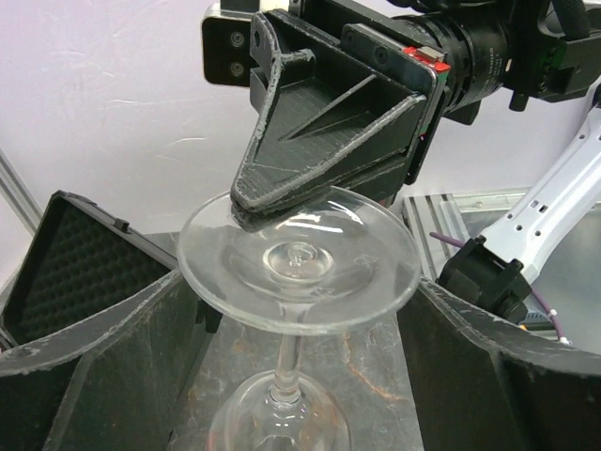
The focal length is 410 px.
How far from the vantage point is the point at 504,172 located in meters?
0.72

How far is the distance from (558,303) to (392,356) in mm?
244

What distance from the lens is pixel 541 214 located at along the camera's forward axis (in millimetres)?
414

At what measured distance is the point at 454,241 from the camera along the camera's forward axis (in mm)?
641

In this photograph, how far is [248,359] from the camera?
54.0cm

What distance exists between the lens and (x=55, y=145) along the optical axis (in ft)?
2.32

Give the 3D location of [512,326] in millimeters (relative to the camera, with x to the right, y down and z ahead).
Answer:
(48, 23, 91)

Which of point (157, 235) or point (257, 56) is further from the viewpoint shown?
point (157, 235)

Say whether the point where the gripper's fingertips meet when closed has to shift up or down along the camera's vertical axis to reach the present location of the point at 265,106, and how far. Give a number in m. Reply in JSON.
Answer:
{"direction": "up", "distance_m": 0.065}

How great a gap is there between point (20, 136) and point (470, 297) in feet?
2.47

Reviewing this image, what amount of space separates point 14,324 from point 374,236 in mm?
623

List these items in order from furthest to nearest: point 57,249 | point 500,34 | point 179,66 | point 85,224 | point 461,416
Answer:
point 179,66 → point 57,249 → point 85,224 → point 500,34 → point 461,416

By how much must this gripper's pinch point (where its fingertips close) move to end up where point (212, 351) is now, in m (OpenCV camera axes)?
(-0.119, 0.154, 0.406)

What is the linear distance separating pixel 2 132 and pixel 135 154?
0.23 m

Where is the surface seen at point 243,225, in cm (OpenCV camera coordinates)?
(-1.7, 0.0, 12.4)

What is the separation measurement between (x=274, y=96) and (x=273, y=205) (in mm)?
58

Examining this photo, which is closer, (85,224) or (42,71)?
(85,224)

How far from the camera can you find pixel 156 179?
74.5 cm

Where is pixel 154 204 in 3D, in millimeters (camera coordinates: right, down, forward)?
(-281, -41, 781)

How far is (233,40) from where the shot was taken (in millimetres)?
237

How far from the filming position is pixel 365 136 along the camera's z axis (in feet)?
0.46

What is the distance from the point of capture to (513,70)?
248 mm

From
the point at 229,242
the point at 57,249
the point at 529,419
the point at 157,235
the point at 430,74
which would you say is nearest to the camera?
the point at 529,419

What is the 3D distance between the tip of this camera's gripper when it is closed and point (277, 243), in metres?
0.03

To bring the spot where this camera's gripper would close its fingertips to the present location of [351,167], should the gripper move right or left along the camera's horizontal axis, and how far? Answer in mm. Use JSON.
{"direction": "right", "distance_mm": 20}

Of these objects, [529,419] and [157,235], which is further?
[157,235]

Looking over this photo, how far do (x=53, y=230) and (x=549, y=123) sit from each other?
781mm
